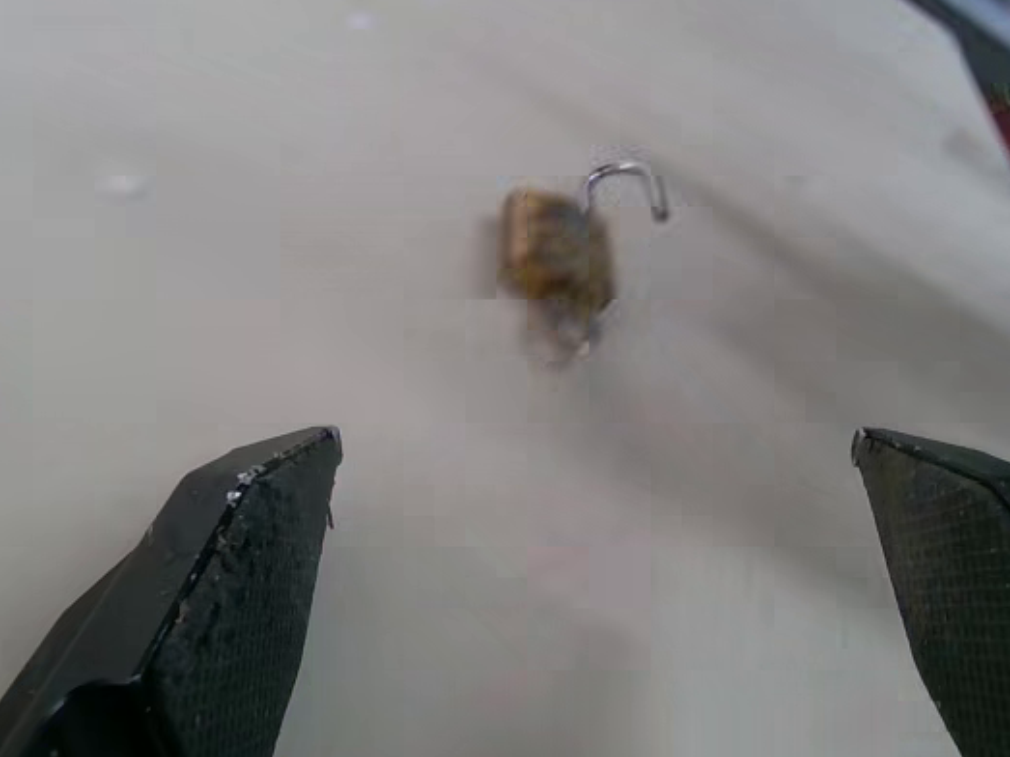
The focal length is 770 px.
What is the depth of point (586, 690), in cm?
11.1
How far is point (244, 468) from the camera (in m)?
0.078
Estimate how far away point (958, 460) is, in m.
0.082
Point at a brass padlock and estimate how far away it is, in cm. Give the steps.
Position in the image: (555, 236)
Opposite edges: (505, 202), (613, 265)
Size in pixels = √((613 − 505)² + (265 − 202)²) = 125 px
Actual size ≈ 2.9 cm
Depth = focal length × actual size / size in pixels = 770 × 2.9 / 125 = 17.9 cm
